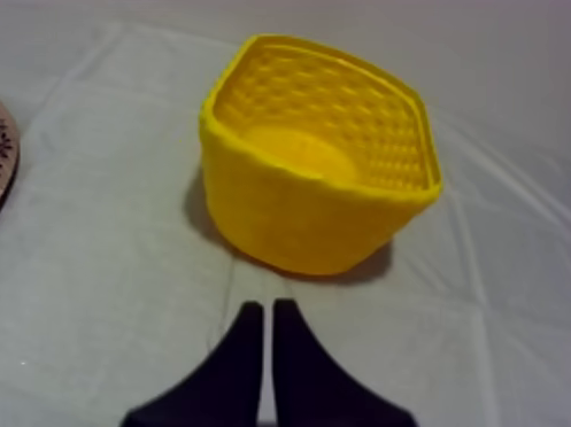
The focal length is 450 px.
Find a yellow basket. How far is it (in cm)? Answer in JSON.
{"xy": [328, 153], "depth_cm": 46.9}
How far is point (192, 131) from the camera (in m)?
0.437
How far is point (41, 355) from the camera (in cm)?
24.0
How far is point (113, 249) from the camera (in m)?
0.314
